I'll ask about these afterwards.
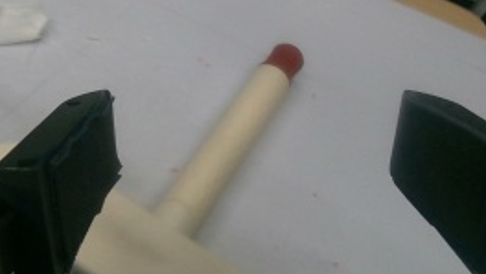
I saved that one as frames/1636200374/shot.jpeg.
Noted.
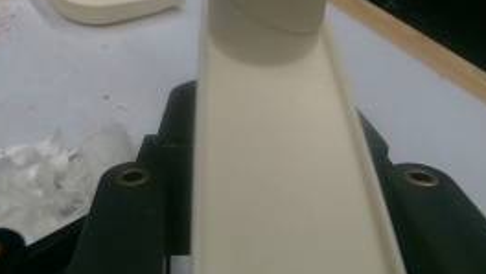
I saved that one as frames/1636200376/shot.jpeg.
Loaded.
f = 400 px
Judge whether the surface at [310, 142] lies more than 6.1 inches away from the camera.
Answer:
no
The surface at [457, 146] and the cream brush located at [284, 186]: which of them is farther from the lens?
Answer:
the surface at [457, 146]
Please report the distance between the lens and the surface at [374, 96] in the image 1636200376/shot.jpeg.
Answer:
12.6 inches
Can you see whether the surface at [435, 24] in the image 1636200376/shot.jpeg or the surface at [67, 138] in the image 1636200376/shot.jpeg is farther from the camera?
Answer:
the surface at [435, 24] in the image 1636200376/shot.jpeg
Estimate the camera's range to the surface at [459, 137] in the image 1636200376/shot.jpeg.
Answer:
12.1 inches
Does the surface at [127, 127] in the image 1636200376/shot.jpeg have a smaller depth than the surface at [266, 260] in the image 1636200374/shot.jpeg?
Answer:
no
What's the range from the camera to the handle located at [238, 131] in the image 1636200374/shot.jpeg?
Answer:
8.4 inches
